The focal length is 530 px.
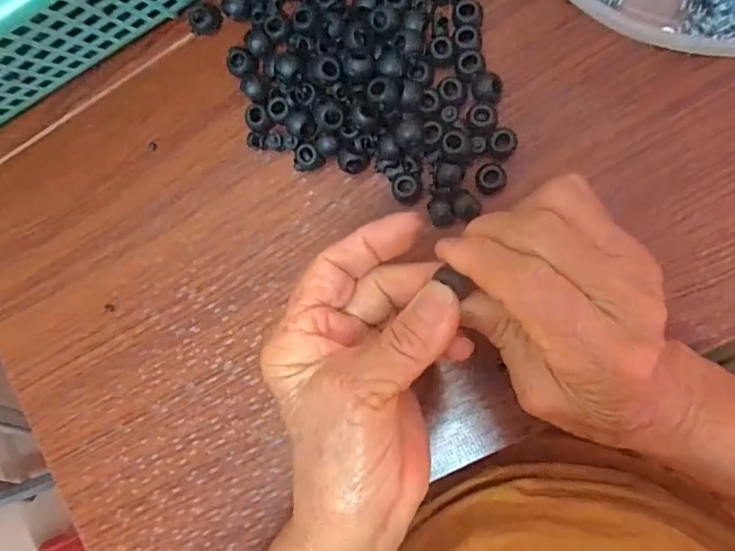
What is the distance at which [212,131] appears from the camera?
1.009ft

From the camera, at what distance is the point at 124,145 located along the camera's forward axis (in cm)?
32.0

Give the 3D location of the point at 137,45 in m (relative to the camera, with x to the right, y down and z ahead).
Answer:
(-0.131, -0.133, 0.314)

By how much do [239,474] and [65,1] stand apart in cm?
25.2

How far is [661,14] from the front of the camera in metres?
0.252

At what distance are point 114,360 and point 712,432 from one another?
312mm

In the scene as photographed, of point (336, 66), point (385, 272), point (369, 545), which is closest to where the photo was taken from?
point (369, 545)

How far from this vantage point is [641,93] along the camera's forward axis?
0.254 metres

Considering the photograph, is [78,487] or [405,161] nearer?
[405,161]

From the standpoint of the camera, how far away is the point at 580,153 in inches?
10.36

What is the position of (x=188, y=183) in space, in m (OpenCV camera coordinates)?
(-0.103, -0.053, 0.313)

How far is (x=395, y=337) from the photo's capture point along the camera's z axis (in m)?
0.203

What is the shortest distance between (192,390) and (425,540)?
6.08 inches

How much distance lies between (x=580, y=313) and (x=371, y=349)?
0.250 feet

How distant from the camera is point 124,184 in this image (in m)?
0.321

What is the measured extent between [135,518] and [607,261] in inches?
11.72

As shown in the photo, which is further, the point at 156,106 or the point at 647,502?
the point at 156,106

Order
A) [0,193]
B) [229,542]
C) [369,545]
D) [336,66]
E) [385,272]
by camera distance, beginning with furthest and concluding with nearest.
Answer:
[0,193] → [229,542] → [336,66] → [385,272] → [369,545]

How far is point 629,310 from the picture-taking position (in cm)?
17.3

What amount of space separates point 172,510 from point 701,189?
0.335 meters

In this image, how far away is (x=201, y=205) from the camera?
0.311 m

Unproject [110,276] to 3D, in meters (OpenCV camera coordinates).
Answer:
(-0.151, 0.000, 0.322)
